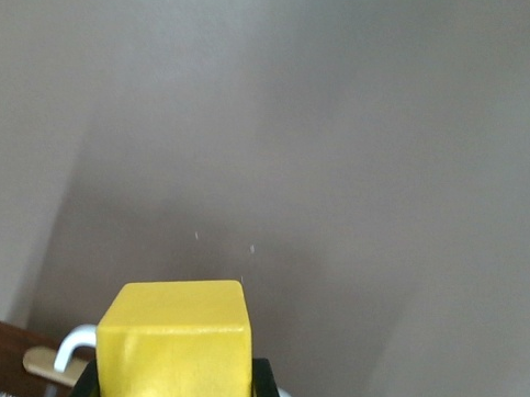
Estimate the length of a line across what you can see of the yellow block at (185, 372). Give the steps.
Physical size: about 4.8 cm
Endpoints: (99, 374), (250, 372)
Size in the image = sqrt((250 - 99)^2 + (374 - 372)^2) = 151 px
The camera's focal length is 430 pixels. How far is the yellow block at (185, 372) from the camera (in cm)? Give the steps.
Distance from the camera = focal length * physical size / size in the image = 430 * 4.8 / 151 = 13.7 cm
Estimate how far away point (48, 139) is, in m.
0.391
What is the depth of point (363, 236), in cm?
40.9
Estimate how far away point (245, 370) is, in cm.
13.1
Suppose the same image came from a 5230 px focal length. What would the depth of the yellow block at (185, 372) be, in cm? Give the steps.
Distance from the camera = focal length * physical size / size in the image = 5230 * 4.8 / 151 = 166.3 cm
